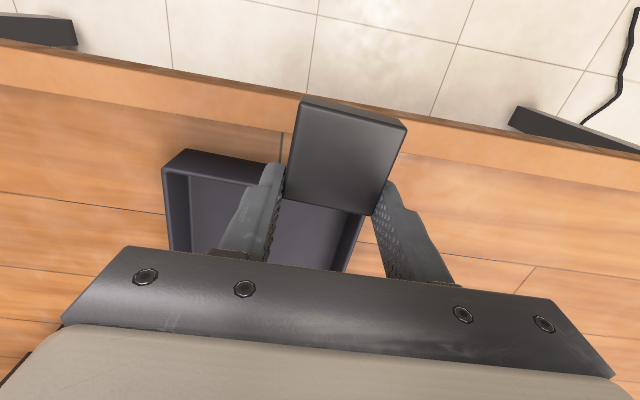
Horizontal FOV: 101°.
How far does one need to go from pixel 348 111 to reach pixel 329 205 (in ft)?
0.156

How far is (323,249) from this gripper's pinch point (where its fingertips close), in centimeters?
17.8

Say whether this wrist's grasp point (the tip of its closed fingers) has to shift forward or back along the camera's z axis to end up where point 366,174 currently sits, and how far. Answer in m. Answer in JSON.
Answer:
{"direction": "back", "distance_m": 0.023}

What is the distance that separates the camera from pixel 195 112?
0.745 feet

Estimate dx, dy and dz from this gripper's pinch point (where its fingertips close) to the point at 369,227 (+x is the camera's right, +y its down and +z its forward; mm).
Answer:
(52, 39, 154)

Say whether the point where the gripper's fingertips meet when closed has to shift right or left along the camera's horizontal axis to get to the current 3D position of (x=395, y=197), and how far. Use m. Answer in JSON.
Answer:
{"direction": "right", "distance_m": 0.032}

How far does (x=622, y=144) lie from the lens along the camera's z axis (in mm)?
613

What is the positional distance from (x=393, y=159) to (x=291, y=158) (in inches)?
1.89

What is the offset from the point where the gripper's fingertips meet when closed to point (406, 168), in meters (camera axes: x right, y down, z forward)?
(0.081, -0.024, 0.114)

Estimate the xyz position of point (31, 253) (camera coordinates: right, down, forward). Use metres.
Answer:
(-0.358, 0.066, 0.331)

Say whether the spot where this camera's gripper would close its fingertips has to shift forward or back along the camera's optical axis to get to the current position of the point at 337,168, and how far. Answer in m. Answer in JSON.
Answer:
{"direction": "back", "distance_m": 0.024}

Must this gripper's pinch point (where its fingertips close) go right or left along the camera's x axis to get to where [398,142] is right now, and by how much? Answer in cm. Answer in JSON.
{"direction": "right", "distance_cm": 3.0}

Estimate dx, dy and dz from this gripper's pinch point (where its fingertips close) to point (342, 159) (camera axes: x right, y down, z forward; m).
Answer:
(0.005, -0.011, -0.027)

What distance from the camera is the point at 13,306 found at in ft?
1.268

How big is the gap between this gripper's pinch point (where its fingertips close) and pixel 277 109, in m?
0.108

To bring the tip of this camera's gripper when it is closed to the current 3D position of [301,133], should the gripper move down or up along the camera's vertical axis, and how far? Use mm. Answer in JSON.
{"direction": "up", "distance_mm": 22}

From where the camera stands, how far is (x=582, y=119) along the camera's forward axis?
0.969 meters

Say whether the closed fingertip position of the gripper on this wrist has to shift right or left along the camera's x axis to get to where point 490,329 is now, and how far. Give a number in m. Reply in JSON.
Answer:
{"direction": "right", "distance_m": 0.033}

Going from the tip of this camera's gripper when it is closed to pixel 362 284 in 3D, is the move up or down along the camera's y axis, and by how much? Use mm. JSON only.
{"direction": "down", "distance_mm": 28}

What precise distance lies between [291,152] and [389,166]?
0.047 metres
